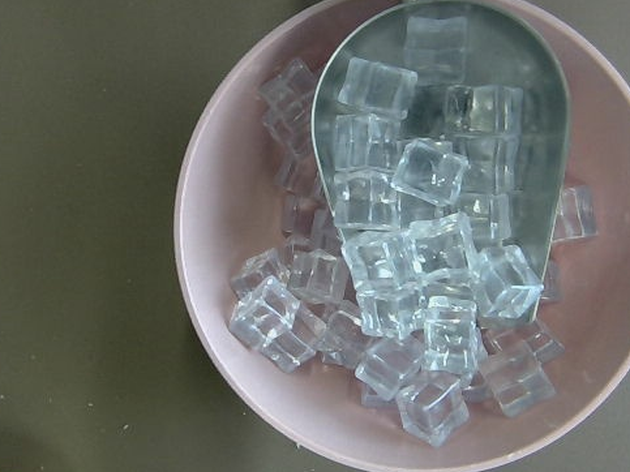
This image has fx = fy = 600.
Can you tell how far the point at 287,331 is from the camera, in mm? 281 mm
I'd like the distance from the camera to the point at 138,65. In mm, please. 343 mm
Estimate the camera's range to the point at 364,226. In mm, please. 261 mm
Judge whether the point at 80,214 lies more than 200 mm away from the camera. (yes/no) yes
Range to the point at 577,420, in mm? 253 mm
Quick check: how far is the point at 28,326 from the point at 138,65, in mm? 165 mm
